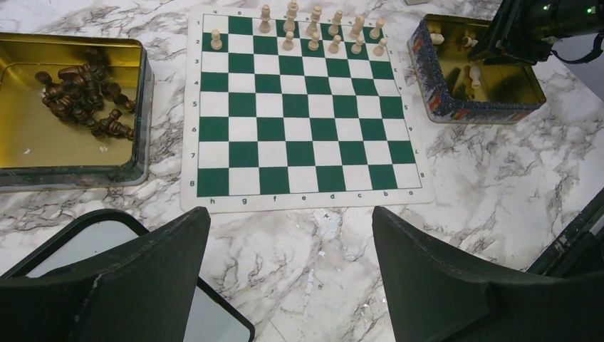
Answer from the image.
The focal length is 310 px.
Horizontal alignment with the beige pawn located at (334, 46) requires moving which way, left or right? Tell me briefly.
I'm going with right.
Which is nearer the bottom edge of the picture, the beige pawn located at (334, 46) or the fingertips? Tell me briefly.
The fingertips are nearer the bottom of the picture than the beige pawn located at (334, 46).
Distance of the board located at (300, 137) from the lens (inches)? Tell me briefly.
Its depth is about 16.6 inches.
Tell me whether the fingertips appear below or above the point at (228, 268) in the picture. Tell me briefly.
The fingertips appear above the point at (228, 268) in the picture.
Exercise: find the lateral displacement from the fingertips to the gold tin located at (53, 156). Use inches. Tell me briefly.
Just about 10.9 inches to the left.
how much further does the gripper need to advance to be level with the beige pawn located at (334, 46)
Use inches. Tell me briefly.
I'd say 15.1 inches.
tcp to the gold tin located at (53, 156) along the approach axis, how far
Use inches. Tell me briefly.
About 6.3 inches along the axis.
